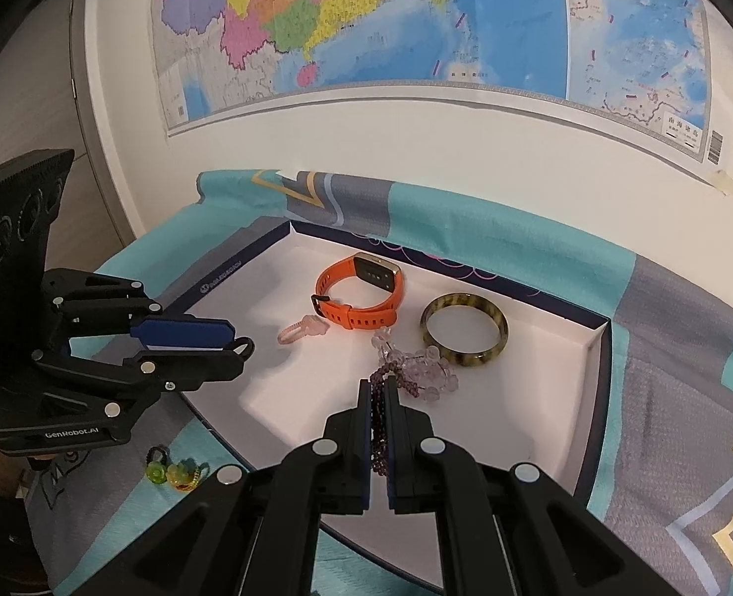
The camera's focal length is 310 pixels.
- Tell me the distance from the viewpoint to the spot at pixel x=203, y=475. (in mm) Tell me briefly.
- The range from the camera to the spot at pixel x=203, y=475 is 140 millimeters.
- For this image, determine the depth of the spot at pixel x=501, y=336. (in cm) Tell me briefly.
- In this image, the depth of the spot at pixel x=501, y=336 is roughly 19.1 centimeters.
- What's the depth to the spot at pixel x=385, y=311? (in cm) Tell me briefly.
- The distance from the camera to the spot at pixel x=385, y=311 is 20.4 centimeters.
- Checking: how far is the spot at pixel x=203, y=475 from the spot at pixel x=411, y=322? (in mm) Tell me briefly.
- The distance from the spot at pixel x=203, y=475 to the spot at pixel x=411, y=322 is 175 millimeters.
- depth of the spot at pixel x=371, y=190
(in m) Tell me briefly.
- The camera is separated from the spot at pixel x=371, y=190 by 0.322 meters.
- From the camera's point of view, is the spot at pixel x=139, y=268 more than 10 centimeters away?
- yes
